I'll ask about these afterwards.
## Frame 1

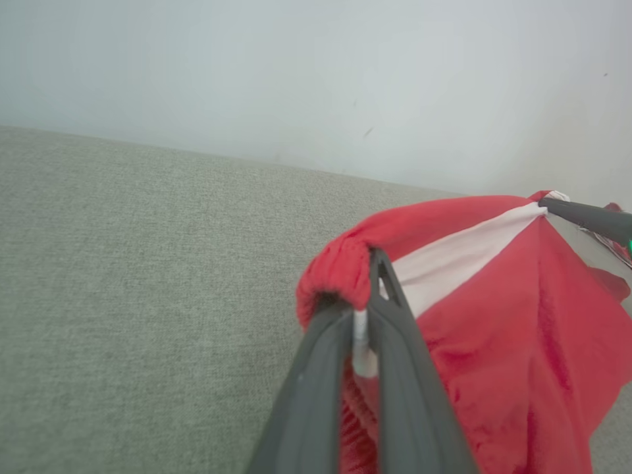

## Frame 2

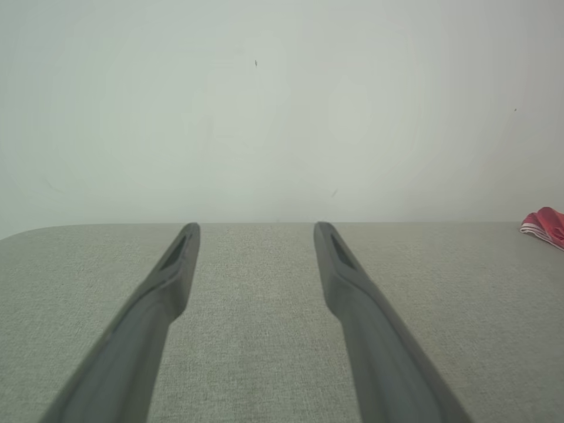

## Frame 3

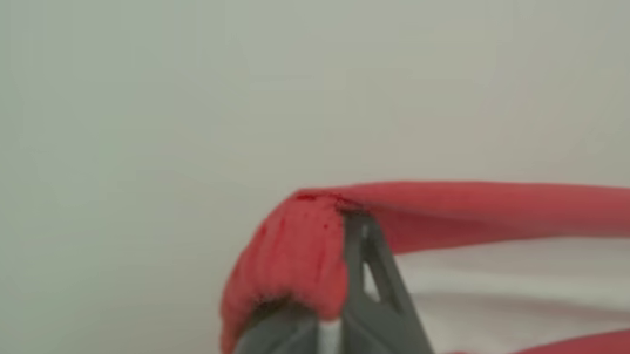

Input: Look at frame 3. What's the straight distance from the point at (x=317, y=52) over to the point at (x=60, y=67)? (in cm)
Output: 8.9
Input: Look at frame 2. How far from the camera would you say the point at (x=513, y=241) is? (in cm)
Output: 47.5
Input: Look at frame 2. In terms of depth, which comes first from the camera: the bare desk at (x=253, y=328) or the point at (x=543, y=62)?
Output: bare desk at (x=253, y=328)
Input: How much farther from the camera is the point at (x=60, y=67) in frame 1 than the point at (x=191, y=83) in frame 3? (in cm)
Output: 17.3
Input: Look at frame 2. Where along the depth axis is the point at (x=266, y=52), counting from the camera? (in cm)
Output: 51.8
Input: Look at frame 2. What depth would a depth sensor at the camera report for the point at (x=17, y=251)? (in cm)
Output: 33.6
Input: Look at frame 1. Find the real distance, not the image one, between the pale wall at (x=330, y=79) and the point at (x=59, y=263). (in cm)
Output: 36.4
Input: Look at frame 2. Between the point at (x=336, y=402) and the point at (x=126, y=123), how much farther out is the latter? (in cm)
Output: 31.0
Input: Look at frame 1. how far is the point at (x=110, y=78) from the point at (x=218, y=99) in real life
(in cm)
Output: 11.4
